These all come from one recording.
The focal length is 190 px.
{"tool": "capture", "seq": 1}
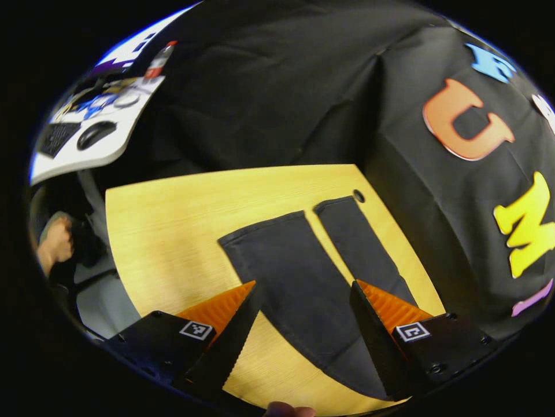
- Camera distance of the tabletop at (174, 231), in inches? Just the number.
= 9.4
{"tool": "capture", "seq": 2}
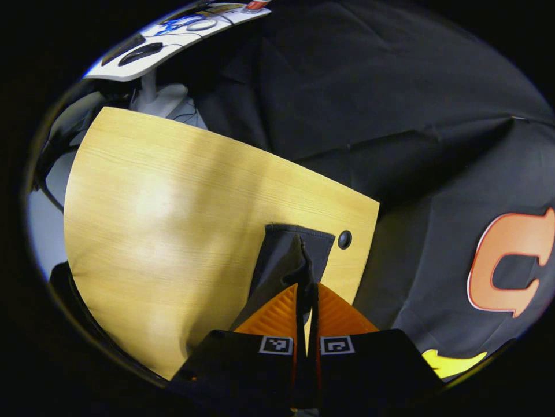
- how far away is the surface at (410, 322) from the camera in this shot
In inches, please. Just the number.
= 12.6
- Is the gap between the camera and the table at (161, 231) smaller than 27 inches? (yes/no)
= yes
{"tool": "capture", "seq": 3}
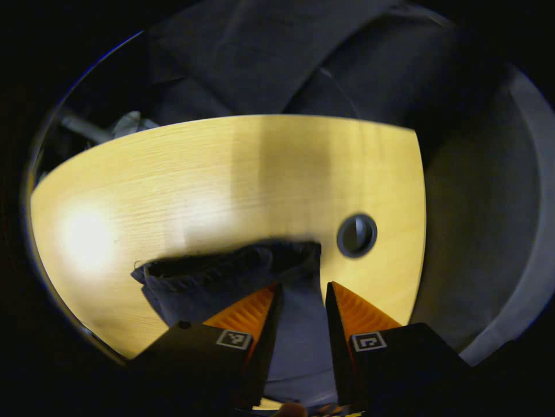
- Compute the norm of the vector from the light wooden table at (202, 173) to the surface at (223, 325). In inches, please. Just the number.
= 5.8
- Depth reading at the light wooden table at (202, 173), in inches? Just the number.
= 6.7
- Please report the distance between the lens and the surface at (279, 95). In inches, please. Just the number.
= 19.2
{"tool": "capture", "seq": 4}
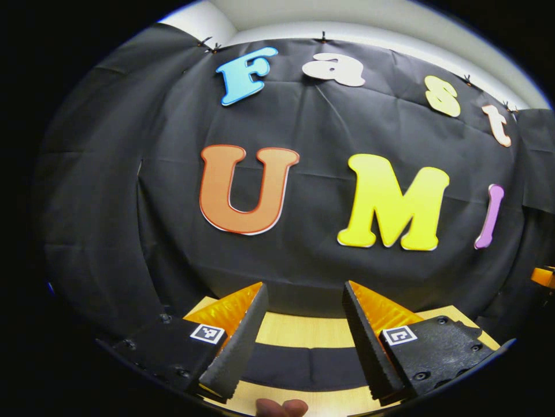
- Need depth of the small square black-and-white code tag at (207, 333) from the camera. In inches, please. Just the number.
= 2.5
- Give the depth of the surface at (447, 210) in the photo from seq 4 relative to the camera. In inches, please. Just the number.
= 16.6
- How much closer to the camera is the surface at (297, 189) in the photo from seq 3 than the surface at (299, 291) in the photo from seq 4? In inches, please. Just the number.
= 13.1
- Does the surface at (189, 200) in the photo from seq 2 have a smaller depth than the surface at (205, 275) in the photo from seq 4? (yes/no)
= yes
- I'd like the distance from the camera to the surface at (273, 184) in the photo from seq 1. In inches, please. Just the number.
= 15.8
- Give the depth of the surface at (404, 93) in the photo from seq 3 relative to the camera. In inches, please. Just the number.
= 9.9
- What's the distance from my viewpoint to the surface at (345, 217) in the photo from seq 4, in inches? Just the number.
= 19.6
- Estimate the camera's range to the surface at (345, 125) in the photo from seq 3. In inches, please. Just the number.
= 7.9
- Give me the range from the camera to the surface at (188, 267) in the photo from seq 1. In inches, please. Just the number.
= 8.7
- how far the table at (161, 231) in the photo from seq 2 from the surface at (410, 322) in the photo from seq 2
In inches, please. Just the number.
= 25.3
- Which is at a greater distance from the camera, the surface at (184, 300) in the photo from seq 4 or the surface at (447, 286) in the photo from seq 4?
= surface at (184, 300) in the photo from seq 4
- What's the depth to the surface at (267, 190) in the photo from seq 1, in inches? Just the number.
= 15.1
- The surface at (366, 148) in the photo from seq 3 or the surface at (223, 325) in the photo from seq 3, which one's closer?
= surface at (223, 325) in the photo from seq 3
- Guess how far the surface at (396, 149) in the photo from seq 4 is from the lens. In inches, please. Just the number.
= 18.4
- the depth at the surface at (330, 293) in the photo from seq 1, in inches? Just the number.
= 11.8
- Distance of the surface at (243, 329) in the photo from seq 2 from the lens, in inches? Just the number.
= 3.2
